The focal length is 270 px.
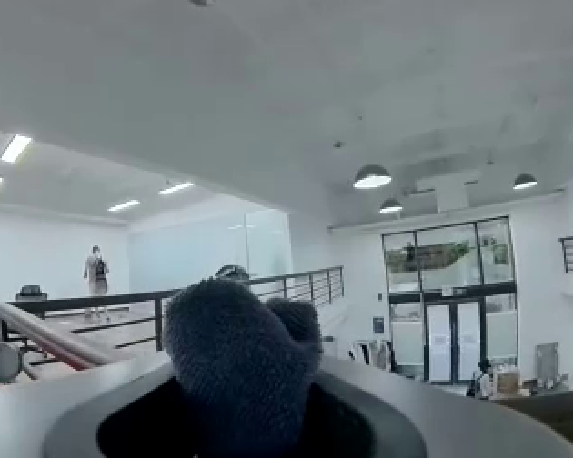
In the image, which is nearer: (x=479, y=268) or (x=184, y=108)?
(x=184, y=108)

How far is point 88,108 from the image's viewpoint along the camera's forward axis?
4.864 feet

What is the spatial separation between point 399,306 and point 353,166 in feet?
11.79

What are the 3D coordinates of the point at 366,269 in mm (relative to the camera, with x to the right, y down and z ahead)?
(2004, 1017, 6825)

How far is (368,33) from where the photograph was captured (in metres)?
2.38

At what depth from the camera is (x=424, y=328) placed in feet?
20.60

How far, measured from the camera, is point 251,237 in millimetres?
5087

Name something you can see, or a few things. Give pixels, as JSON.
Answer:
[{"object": "cloth", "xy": [241, 373]}]

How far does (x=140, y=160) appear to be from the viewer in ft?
6.18

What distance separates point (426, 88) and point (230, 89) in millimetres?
2523

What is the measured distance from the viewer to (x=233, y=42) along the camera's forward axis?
232.5 centimetres

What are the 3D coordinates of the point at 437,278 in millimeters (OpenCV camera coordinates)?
(3641, 1196, 6313)

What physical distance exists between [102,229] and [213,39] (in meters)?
6.16

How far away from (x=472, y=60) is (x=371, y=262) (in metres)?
4.96

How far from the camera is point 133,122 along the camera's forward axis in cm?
182.0

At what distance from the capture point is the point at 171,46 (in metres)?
2.16

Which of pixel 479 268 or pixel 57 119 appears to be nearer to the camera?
pixel 57 119

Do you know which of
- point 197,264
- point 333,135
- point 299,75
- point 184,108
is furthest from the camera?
point 197,264
